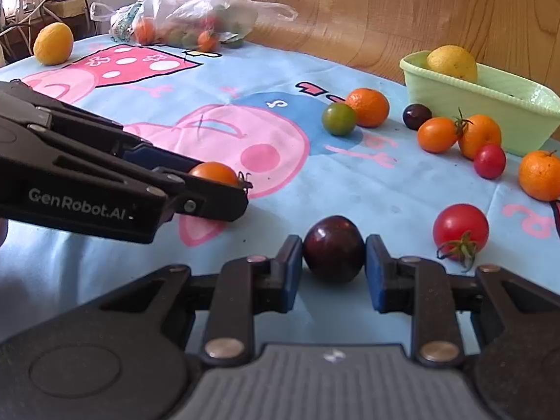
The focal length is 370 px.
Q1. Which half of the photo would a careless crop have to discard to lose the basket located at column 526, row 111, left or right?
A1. right

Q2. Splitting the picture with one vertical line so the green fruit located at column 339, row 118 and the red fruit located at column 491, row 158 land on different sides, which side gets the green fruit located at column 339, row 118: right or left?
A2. left

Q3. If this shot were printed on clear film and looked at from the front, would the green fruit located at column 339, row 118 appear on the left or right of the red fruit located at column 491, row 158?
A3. left

